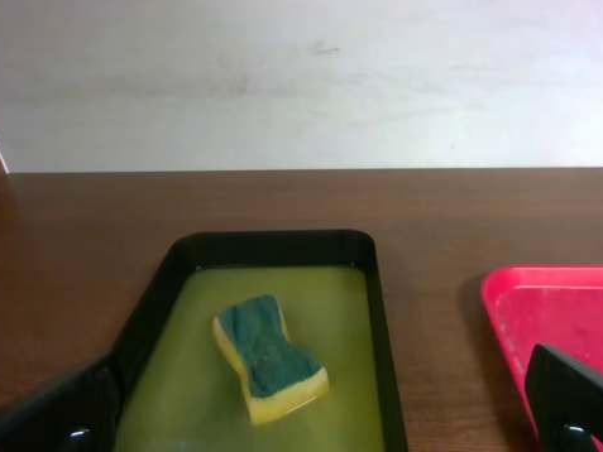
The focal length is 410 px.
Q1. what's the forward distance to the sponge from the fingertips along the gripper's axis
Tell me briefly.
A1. Still 12.1cm.

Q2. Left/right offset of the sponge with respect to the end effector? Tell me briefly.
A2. Around 2.8cm to the left.

